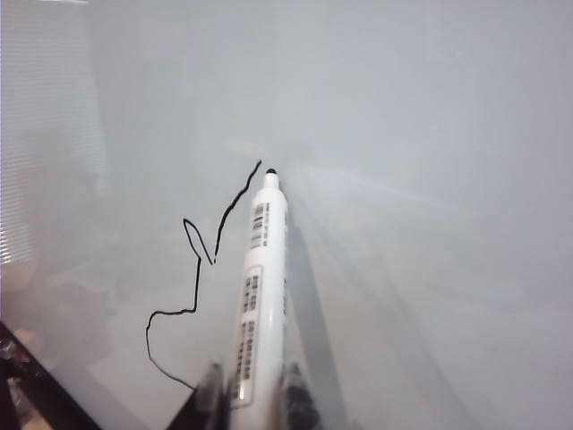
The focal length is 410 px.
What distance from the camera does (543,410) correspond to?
5.46 inches

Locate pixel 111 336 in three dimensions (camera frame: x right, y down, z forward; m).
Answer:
(-0.164, 0.112, 0.374)

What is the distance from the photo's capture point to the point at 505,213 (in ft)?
0.435

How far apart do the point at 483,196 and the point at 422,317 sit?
5.4 cm

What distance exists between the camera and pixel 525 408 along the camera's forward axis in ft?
0.468

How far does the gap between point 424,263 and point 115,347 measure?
32.3cm

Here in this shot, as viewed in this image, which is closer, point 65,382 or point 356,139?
point 356,139

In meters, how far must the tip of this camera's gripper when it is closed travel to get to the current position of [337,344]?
0.105

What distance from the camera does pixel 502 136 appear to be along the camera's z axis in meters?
0.128

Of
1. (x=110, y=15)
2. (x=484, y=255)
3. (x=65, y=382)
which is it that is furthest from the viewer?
(x=65, y=382)

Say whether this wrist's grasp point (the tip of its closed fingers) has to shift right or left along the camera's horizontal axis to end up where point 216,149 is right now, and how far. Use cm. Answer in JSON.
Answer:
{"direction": "left", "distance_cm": 3.1}

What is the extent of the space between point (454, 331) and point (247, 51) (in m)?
0.147

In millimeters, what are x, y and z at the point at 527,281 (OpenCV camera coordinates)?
(77, 22, 133)

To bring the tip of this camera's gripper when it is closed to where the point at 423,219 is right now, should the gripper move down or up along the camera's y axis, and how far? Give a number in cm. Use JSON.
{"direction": "up", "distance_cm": 3.5}

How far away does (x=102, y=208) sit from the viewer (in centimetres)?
32.0

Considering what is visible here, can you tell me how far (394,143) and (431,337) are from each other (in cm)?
7.7

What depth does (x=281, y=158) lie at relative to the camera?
7.39 inches

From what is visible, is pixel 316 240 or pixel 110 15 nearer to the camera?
pixel 316 240

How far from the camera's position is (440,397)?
0.164 m

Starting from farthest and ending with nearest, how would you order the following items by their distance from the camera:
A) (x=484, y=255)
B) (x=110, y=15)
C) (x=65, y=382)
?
1. (x=65, y=382)
2. (x=110, y=15)
3. (x=484, y=255)

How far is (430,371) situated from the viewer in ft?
0.539

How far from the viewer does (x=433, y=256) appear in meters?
0.151

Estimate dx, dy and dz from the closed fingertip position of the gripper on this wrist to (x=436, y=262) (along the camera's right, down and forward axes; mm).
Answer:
(63, -19, 55)

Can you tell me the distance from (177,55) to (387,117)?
12.8 cm

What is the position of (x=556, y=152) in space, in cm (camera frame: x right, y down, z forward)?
(7.8, -1.8, 12.0)

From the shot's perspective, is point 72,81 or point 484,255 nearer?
point 484,255

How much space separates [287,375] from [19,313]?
23.85 inches
